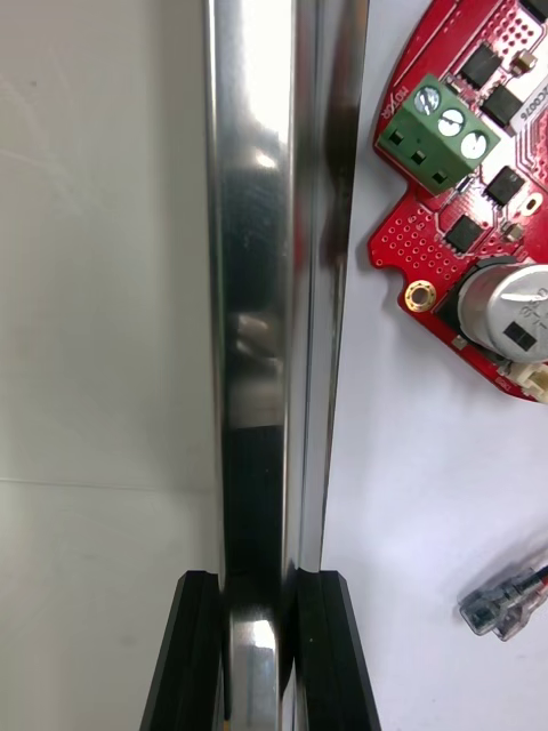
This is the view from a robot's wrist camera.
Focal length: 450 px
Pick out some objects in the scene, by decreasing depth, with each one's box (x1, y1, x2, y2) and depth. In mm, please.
clear plastic connector: [460, 569, 548, 641]; 130 mm
red circuit board: [369, 0, 548, 400]; 89 mm

